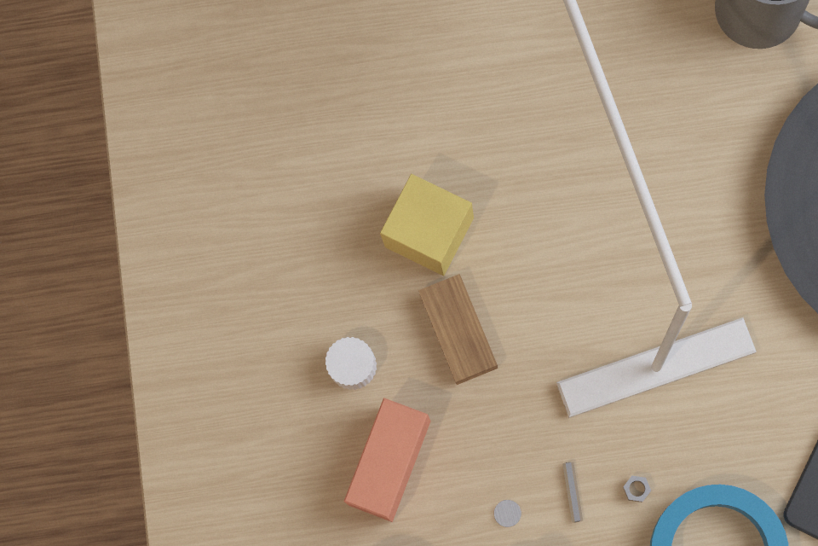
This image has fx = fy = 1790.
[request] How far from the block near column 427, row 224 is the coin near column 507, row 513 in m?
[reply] 0.24 m
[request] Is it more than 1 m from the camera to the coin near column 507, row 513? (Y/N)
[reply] Y
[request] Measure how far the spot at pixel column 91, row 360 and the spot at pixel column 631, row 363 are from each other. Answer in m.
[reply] 1.03 m
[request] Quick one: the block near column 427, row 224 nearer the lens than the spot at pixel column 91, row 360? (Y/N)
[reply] Y
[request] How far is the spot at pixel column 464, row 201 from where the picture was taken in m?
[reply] 1.43 m
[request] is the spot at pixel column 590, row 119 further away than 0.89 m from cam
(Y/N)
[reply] Y
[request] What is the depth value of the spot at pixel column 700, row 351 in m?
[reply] 1.44 m
